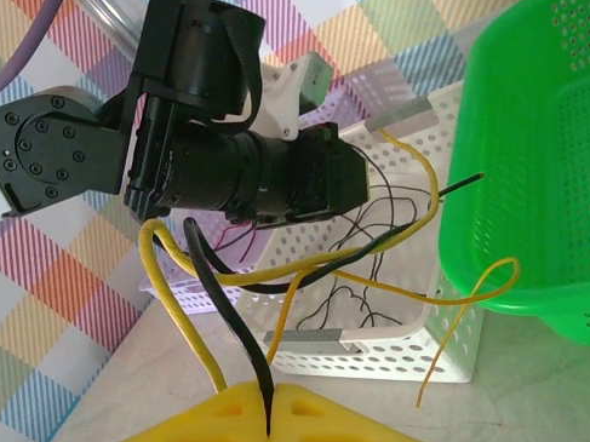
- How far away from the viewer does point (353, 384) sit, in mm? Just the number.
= 407
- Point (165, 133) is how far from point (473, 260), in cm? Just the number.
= 20.1
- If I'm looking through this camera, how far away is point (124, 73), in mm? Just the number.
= 875
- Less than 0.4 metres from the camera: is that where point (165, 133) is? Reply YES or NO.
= YES
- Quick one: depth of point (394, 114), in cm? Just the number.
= 53.1
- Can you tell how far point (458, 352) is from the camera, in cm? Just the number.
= 33.3
